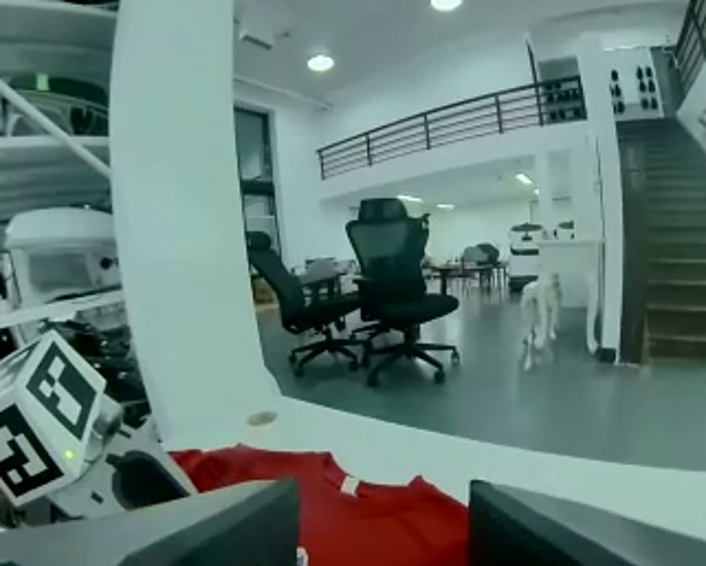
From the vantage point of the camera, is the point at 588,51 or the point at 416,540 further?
the point at 588,51

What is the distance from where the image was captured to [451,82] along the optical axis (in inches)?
225.39

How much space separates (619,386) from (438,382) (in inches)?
39.85

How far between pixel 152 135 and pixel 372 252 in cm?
165.8

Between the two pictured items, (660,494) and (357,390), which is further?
(357,390)

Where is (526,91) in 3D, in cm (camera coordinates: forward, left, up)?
(511.1, -299.4, 348.4)

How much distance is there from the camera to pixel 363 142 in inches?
268.62

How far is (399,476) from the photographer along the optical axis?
372mm

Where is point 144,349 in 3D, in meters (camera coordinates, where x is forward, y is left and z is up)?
(0.746, 0.518, -0.152)

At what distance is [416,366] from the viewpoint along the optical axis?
7.043ft

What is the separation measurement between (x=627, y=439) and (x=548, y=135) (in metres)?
5.400

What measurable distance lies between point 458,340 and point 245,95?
20.847 ft

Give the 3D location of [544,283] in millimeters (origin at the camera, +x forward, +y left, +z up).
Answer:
(2110, -1332, 22)

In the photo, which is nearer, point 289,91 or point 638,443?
point 638,443

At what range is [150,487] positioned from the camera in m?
0.235

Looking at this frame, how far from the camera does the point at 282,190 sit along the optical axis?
264.15 inches

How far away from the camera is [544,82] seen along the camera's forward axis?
4820mm

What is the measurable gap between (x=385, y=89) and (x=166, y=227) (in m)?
6.979

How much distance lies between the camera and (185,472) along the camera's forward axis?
1.122ft

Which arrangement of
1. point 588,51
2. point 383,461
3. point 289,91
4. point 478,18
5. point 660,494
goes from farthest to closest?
point 289,91 → point 478,18 → point 588,51 → point 383,461 → point 660,494

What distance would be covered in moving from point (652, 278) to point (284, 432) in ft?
8.967

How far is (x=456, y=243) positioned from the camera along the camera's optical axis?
625.7 centimetres

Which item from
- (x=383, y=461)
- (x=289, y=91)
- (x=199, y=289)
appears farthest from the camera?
(x=289, y=91)
